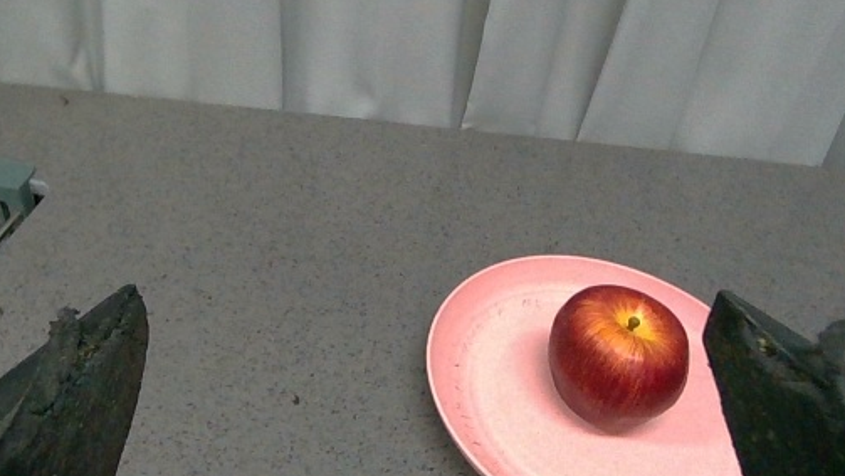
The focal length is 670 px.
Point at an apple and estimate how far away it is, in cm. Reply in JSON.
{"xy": [619, 345], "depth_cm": 38.1}
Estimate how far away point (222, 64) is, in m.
0.74
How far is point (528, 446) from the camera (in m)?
0.40
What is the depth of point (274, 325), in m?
0.48
